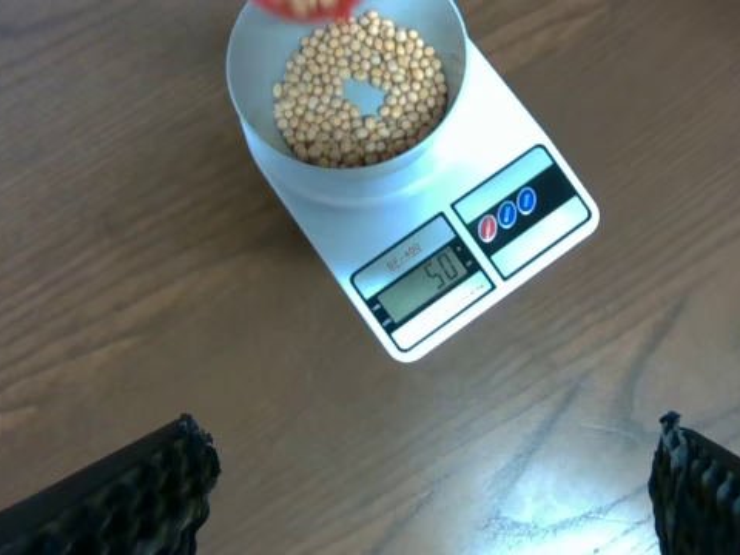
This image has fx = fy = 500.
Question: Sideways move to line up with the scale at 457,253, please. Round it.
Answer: right: 1cm

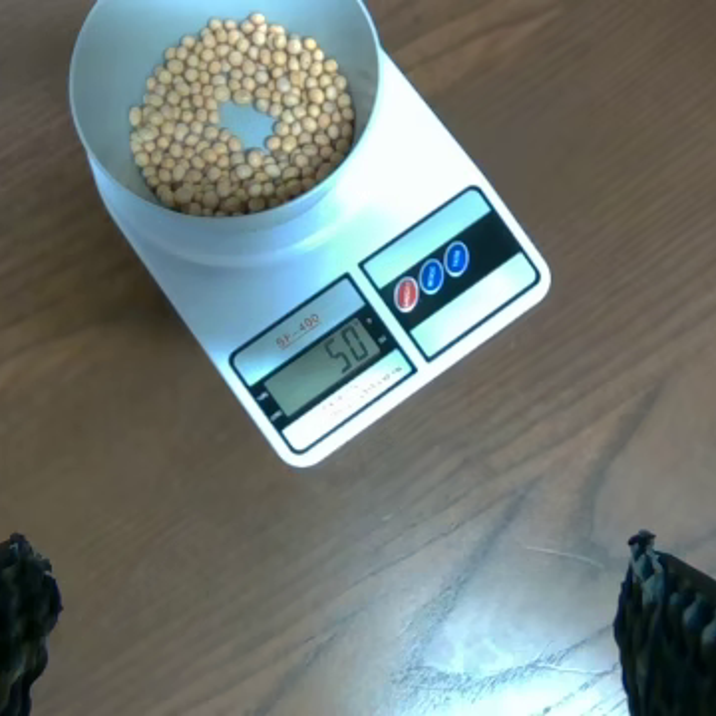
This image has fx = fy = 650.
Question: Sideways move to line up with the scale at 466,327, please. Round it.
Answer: right: 6cm

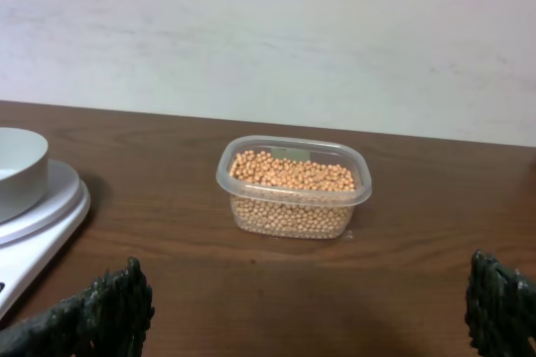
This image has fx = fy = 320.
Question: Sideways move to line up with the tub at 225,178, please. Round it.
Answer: left: 7cm

